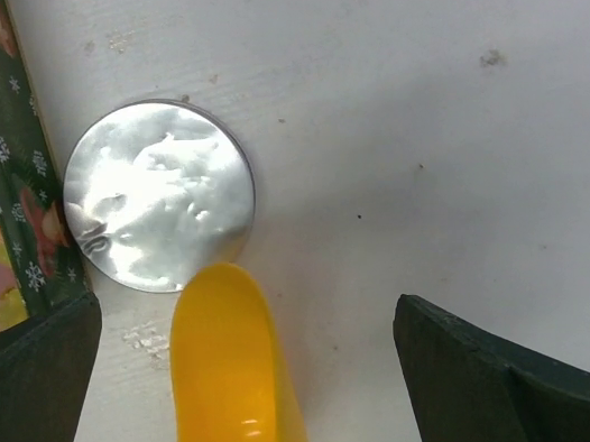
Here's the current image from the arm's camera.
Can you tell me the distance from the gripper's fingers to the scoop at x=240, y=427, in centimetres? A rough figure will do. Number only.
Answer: 9
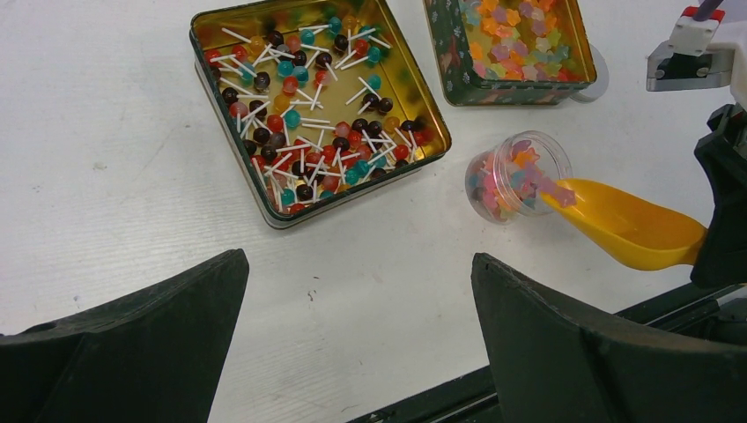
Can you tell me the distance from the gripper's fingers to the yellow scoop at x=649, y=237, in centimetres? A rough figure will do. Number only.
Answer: 27
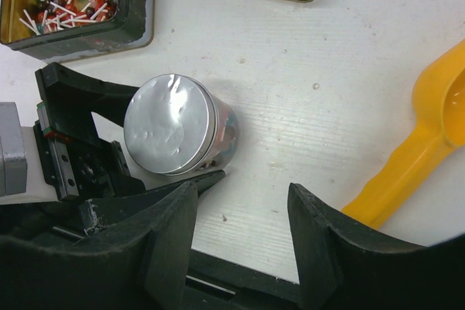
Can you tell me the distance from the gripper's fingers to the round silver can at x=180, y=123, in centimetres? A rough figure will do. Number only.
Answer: 10
